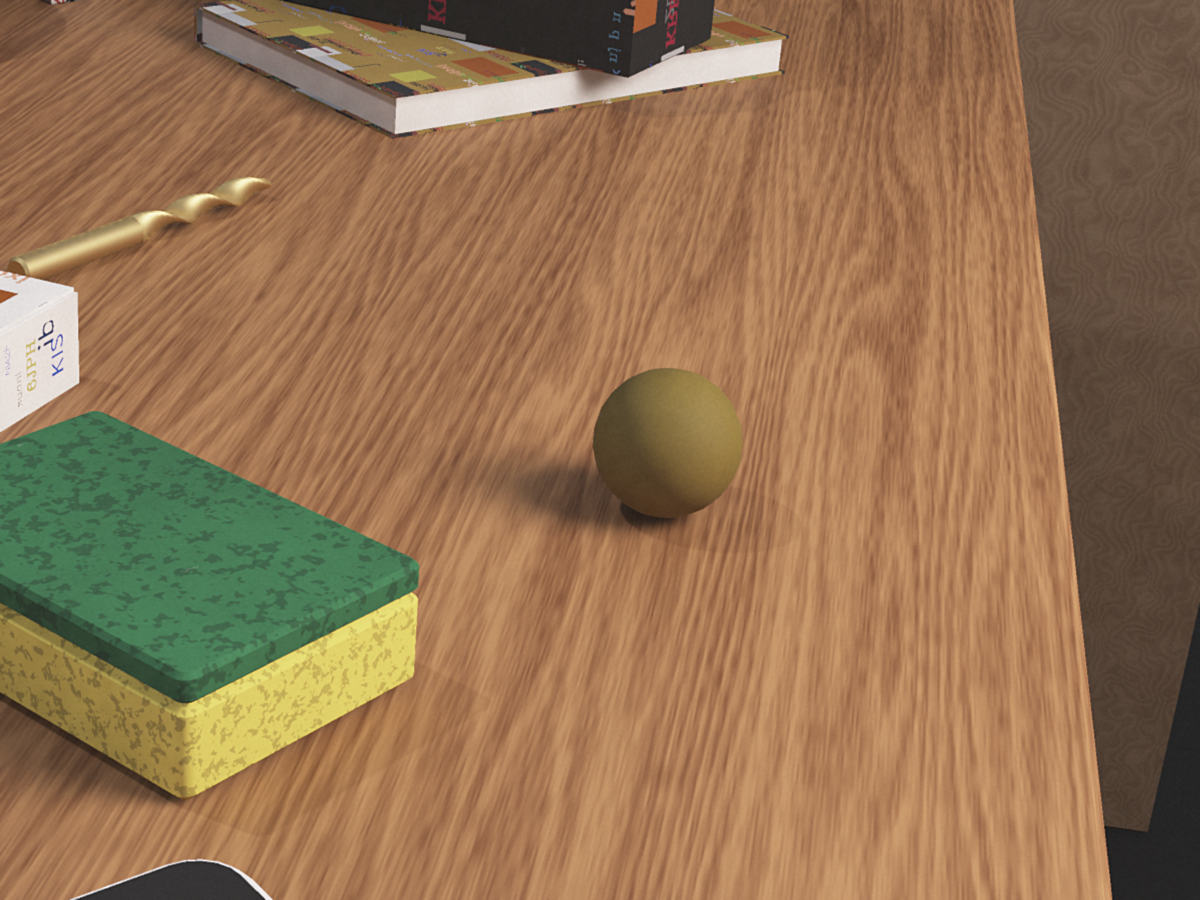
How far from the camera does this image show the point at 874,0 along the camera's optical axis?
925 mm

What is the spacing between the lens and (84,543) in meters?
0.40

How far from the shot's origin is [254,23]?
0.76 m

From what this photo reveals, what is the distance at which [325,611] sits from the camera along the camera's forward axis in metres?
0.38

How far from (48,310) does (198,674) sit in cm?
16.5

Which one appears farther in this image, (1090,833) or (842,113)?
(842,113)

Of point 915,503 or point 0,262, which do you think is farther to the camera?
point 0,262

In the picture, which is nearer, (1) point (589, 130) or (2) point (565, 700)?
(2) point (565, 700)

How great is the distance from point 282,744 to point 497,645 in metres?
0.06

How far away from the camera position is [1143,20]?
5.511 feet

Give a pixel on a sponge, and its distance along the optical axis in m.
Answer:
(185, 604), 0.379 m

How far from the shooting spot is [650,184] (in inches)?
26.91

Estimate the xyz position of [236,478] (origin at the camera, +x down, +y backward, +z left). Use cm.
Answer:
(0.5, -42.4, 6.9)

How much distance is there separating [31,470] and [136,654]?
7.0 cm

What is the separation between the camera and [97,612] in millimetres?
375

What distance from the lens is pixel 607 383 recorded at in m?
0.54

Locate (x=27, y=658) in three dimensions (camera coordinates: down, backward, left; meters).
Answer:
(0.036, -0.384, 0.099)

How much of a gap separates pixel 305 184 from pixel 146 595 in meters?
0.29
